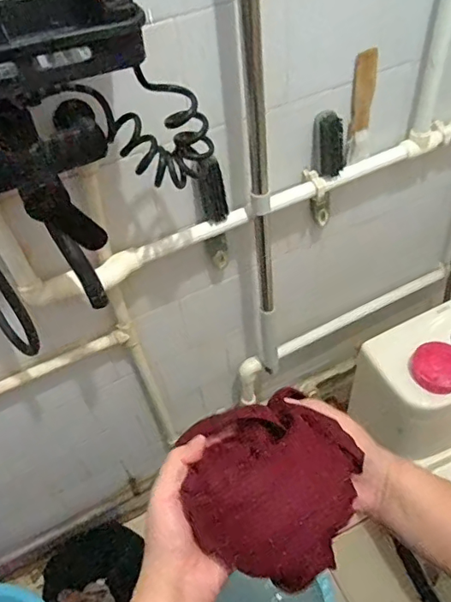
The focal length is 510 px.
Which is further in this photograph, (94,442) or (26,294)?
(94,442)

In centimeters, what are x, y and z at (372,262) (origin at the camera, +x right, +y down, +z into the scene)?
(34.1, -8.9, 118.2)

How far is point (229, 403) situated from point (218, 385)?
0.235 ft

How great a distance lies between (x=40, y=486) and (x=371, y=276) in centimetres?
88.7

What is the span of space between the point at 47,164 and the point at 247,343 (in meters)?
0.660

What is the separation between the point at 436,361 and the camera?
89.6 centimetres

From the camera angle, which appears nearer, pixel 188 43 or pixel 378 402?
pixel 188 43

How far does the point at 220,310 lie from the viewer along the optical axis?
3.278ft

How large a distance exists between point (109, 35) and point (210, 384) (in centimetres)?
81.6

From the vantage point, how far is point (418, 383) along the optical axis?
874 millimetres

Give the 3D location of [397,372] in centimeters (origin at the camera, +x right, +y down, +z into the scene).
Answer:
(30.4, 12.7, 89.7)

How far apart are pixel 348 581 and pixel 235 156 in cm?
105.7

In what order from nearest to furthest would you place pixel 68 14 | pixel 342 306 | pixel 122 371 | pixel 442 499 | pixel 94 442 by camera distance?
1. pixel 442 499
2. pixel 68 14
3. pixel 122 371
4. pixel 94 442
5. pixel 342 306

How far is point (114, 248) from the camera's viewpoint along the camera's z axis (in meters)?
0.746

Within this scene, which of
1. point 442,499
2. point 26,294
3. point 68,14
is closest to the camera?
point 442,499

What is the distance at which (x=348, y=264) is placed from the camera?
1172 mm

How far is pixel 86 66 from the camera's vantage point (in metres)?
0.454

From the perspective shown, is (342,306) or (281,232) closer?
(281,232)

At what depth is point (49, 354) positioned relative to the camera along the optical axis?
2.802ft

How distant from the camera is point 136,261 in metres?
0.747

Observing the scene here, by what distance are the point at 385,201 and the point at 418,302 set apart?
301 millimetres

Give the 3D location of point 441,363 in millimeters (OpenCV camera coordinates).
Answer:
(378, 110, 891)

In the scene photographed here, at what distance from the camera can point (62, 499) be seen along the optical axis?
117.2 centimetres
